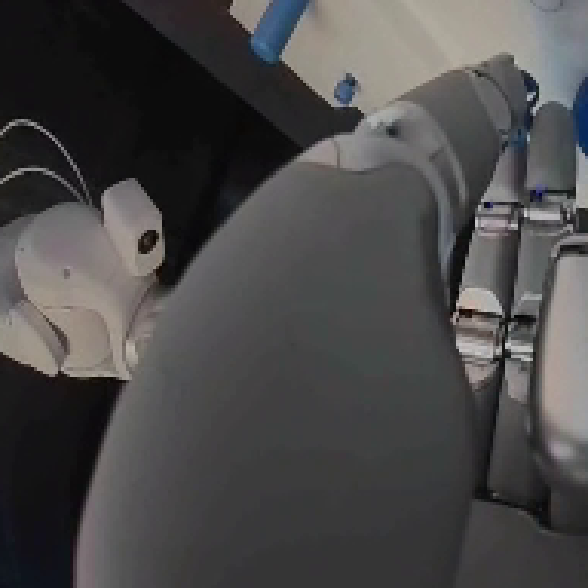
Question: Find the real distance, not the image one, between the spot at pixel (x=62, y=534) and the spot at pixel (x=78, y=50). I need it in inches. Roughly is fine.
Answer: approx. 36 inches

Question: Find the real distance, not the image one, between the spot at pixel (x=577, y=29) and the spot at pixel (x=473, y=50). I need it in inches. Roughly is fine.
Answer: approx. 2 inches

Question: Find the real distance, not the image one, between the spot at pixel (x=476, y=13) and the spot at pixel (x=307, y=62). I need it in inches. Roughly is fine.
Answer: approx. 6 inches

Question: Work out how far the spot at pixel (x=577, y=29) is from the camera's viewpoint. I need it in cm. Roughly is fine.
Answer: approx. 11 centimeters

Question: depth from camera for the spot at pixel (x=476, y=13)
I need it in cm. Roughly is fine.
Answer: approx. 14 centimeters

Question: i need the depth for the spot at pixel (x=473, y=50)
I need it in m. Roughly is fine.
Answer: approx. 0.16 meters

